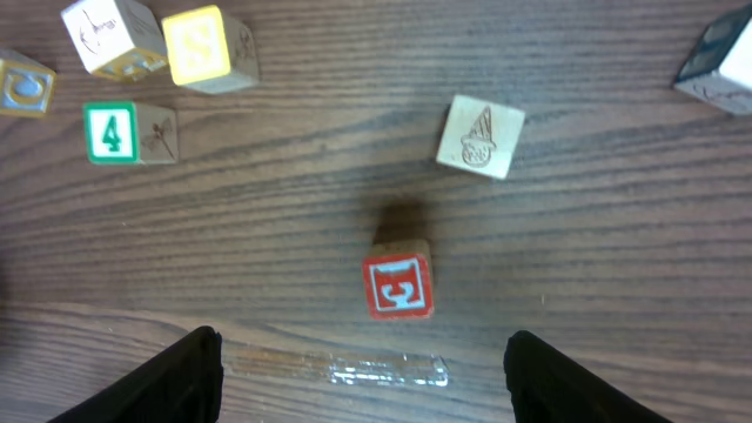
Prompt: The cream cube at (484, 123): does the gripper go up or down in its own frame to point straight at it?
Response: up

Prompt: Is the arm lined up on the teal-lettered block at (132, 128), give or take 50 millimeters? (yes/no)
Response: no

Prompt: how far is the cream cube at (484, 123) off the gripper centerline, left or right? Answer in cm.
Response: right: 4.6 centimeters

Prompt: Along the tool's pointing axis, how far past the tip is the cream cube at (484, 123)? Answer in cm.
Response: 8.7 centimeters

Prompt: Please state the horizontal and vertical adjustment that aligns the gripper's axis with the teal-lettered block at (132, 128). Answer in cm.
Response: left: 12.0 centimeters / up: 3.0 centimeters

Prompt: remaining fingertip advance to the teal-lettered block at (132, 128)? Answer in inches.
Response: 4.5 inches

